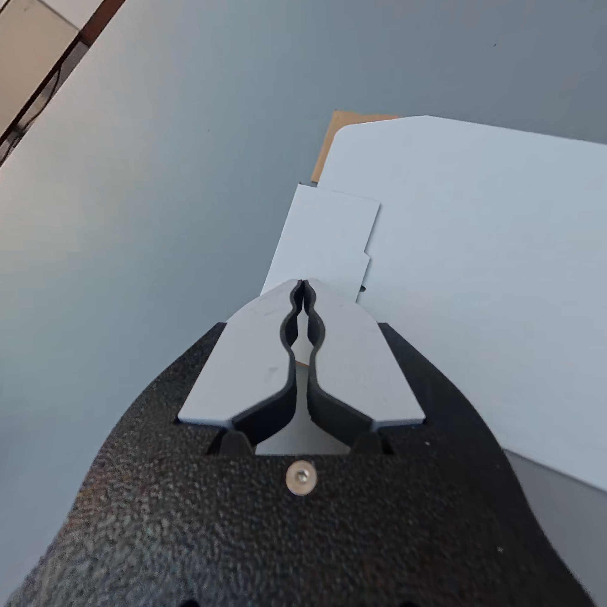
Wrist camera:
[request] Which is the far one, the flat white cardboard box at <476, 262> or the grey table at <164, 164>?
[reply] The grey table, by depth.
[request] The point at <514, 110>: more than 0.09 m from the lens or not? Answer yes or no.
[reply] Yes
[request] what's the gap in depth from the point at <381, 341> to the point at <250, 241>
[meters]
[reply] 0.074 m.
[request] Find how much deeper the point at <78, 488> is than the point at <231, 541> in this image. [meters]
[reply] Roughly 0.124 m.
